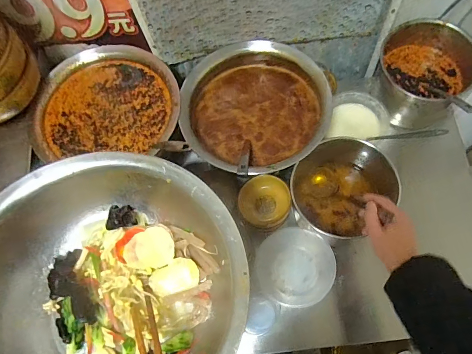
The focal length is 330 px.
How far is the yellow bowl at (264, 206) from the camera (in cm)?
65.8
